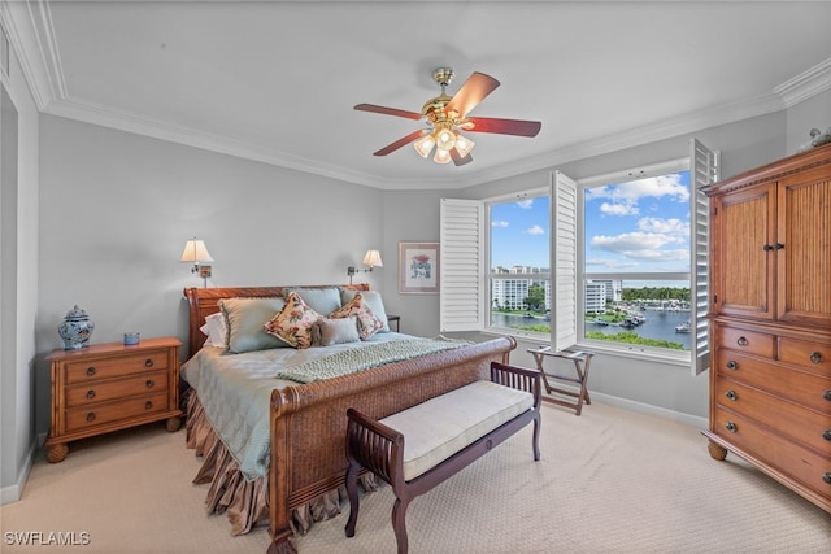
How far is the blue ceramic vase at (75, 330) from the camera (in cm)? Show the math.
Edge pixels: (76, 304), (75, 349)
Physical size: about 34.0 cm
Apparent size = sqrt((76 - 75)^2 + (349 - 304)^2) = 45 px
Focal length: about 340 px
Distance from the camera = focal length * physical size / apparent size = 340 * 34.0 / 45 = 256.9 cm
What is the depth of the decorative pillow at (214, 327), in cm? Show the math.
Edge pixels: (218, 312), (218, 348)
Physical size: about 31.8 cm
Apparent size = 348 - 312 = 36 px
Distance from the camera = focal length * physical size / apparent size = 340 * 31.8 / 36 = 300.3 cm
